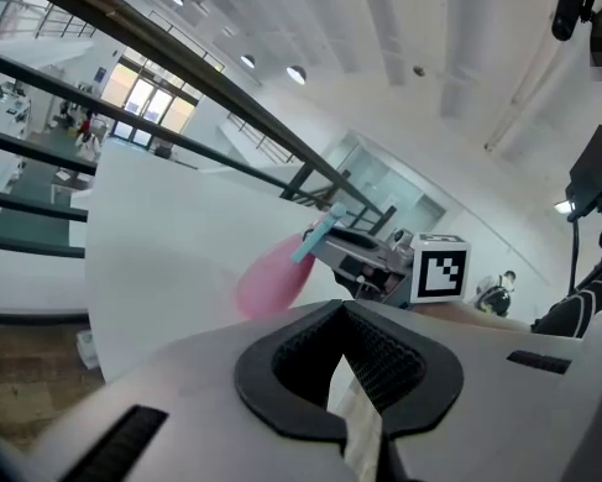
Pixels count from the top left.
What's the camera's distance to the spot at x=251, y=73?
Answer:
approximately 5.58 m
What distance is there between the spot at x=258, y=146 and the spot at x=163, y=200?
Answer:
approximately 5.84 m
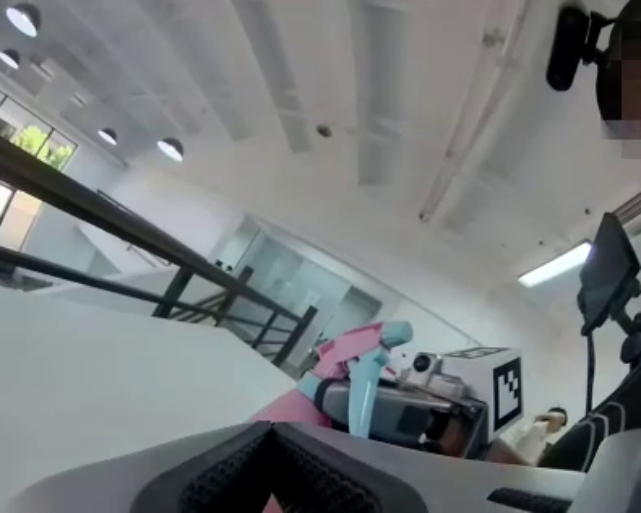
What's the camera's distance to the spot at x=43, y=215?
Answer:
approximately 4.04 m
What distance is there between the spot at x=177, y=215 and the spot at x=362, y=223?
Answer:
approximately 3.95 m
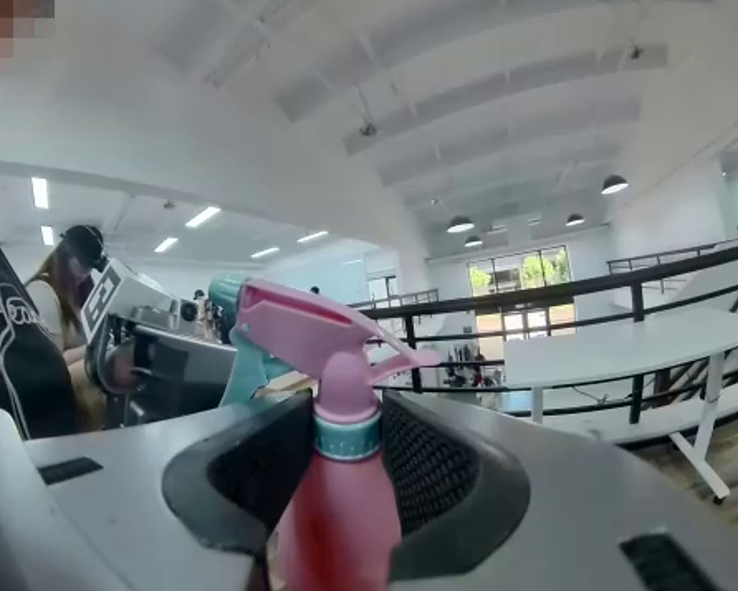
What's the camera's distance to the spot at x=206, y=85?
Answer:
approximately 1.79 m
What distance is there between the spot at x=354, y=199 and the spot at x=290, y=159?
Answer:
approximately 1.74 m
